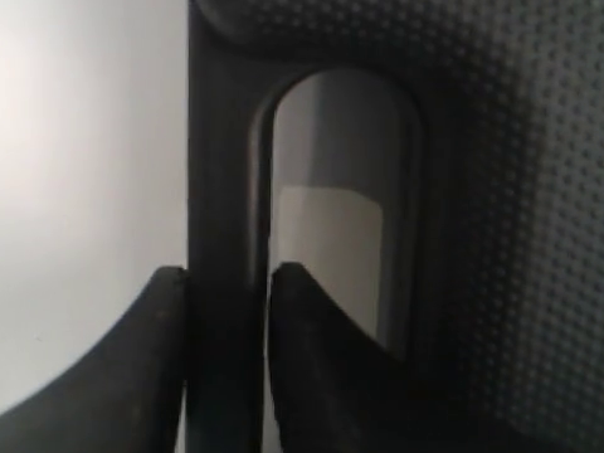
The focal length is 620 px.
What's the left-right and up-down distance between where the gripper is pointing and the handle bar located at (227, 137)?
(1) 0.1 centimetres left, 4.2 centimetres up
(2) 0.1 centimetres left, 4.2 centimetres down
1
